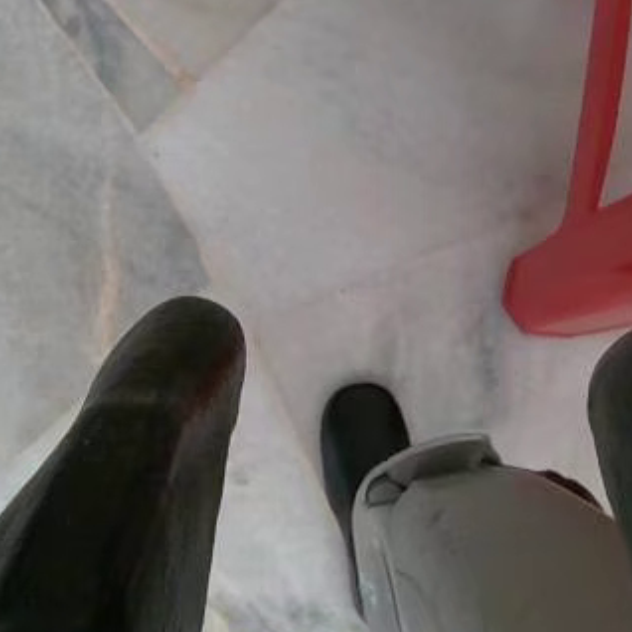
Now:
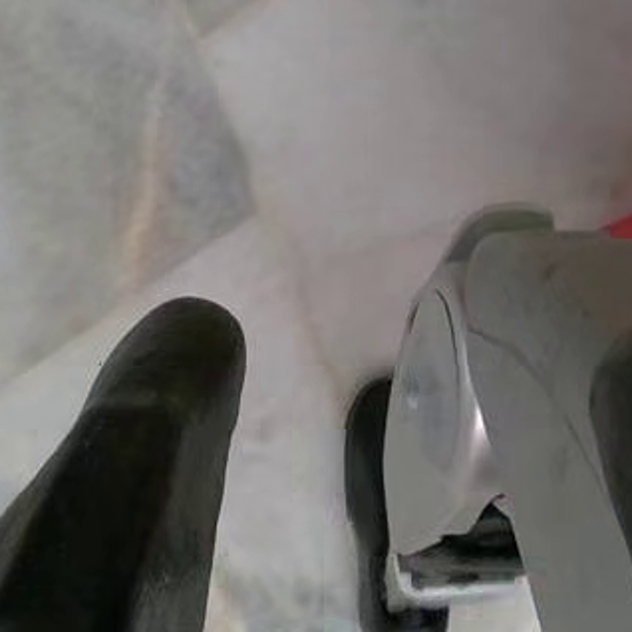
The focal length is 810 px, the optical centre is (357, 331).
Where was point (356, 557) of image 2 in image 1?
[339, 573]
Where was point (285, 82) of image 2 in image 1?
[218, 162]
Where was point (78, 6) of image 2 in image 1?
[25, 120]
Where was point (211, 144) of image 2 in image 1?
[160, 226]
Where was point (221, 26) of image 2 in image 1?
[155, 120]
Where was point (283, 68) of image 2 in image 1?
[215, 150]
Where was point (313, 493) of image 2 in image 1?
[293, 524]
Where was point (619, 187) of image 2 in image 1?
[529, 214]
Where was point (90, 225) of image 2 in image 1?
[63, 314]
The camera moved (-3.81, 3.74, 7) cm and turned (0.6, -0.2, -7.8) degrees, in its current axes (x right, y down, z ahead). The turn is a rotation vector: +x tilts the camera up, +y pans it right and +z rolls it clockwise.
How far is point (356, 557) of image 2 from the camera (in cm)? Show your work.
Match in image 1: (339, 573)
Lens distortion: small
Corrected for the turn = (339, 573) rotated by (-0.6, 0.2, 7.8) degrees = (308, 578)
Disparity in x = 308 - 356 = -48 px
Pixels from centre = 308 - 357 = -49 px
Depth = (focal length * move right - pixels from centre * move ahead) / disparity = (810 * (-3.81) - (-49) * 7) / (-48) = (-3086.1 - (-343)) / (-48) = -2743.1 / (-48) = 57.1 cm
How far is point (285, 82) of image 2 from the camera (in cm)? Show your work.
Match in image 1: (218, 162)
Lens distortion: small
Corrected for the turn = (218, 162) rotated by (-0.6, 0.2, 7.8) degrees = (245, 154)
Disparity in y = 154 - 82 = 72 px
Pixels from centre = 154 - 331 = -177 px
Depth = (focal length * move down - pixels from centre * move ahead) / disparity = (810 * 3.74 - (-177) * 7) / 72 = (3029.4 - (-1239)) / 72 = 4268.4 / 72 = 59.3 cm
